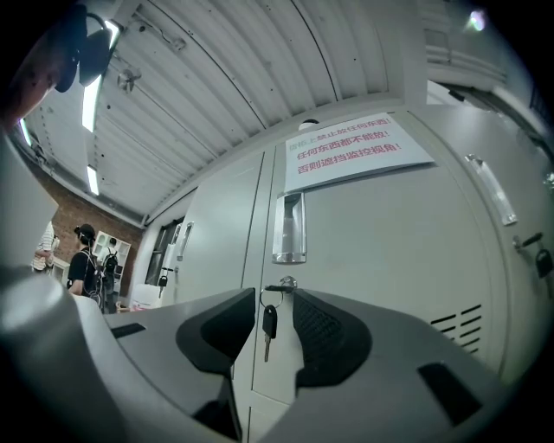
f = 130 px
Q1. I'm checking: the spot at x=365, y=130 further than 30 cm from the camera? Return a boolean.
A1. False

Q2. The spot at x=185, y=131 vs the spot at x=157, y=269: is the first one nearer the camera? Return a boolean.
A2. True

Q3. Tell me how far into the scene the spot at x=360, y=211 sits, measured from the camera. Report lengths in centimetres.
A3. 12.5

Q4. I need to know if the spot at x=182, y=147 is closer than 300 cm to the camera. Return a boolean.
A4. True

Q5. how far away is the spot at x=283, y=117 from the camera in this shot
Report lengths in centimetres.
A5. 101.2

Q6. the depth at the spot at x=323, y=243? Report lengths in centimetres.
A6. 13.3

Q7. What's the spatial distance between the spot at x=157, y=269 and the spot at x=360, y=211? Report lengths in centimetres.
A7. 333.6

